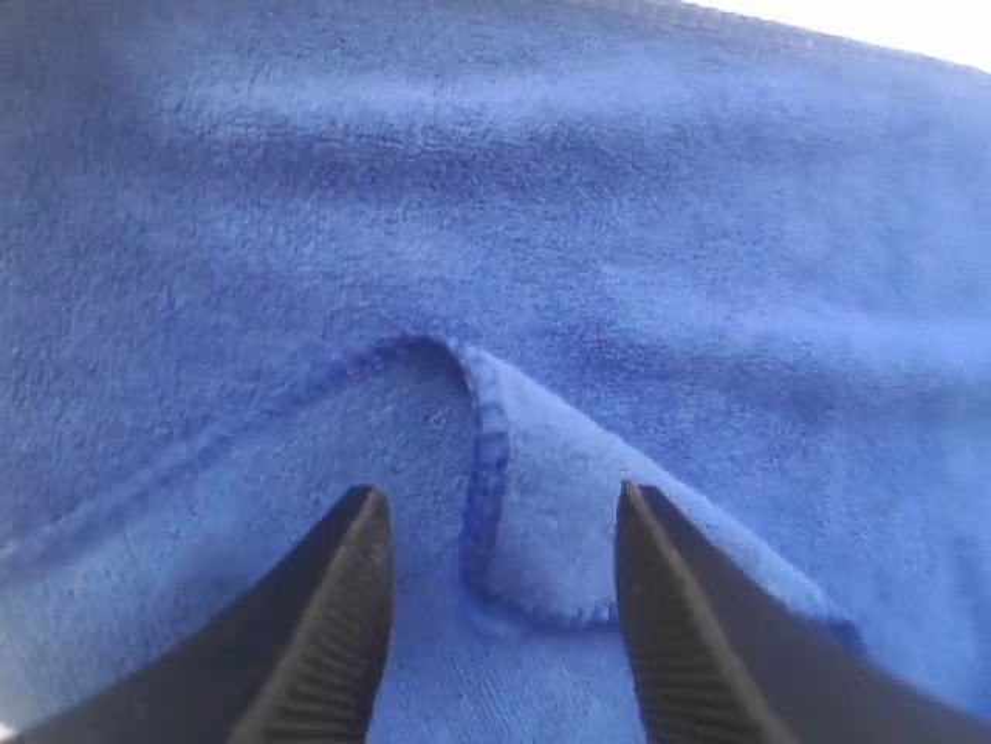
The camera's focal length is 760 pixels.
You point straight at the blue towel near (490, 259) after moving 0.1 in left and 1.3 in up.
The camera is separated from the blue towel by 6.2 in.
